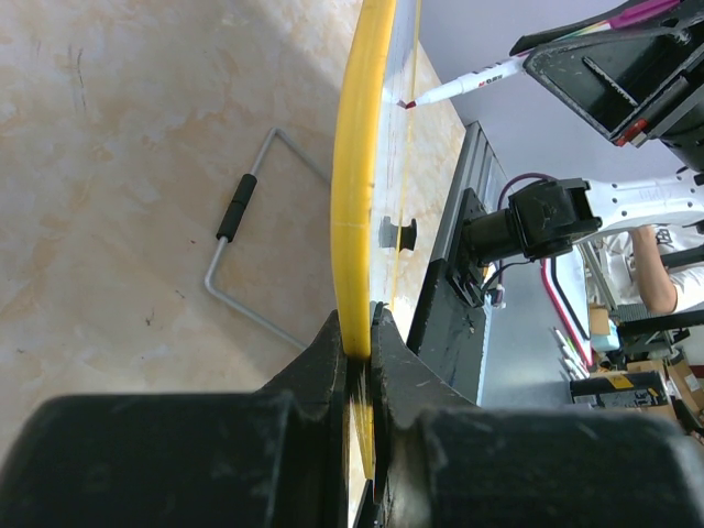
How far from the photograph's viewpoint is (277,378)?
3.35 inches

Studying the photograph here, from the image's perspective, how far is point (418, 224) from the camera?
50.2cm

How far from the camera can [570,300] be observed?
38.48 inches

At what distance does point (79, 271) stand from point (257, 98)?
0.620ft

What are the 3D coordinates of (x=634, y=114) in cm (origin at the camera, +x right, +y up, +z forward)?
(17.7, 9.6, 27.2)

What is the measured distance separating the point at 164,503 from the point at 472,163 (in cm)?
71.7

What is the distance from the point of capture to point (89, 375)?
18.9 centimetres

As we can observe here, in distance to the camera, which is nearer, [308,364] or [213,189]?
[308,364]

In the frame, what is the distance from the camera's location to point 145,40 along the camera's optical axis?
0.26 meters

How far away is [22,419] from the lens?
0.17m

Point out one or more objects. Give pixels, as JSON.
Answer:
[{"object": "wire stand", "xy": [238, 207]}]

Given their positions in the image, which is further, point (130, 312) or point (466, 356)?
point (466, 356)

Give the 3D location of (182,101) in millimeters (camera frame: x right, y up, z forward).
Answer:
(-110, 102, 266)

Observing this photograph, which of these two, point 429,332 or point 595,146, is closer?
point 429,332

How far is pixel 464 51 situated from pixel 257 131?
1.728 ft

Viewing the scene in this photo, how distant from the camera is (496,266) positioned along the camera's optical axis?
63.5 cm

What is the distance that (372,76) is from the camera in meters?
0.07

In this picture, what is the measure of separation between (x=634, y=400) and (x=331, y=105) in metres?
0.69
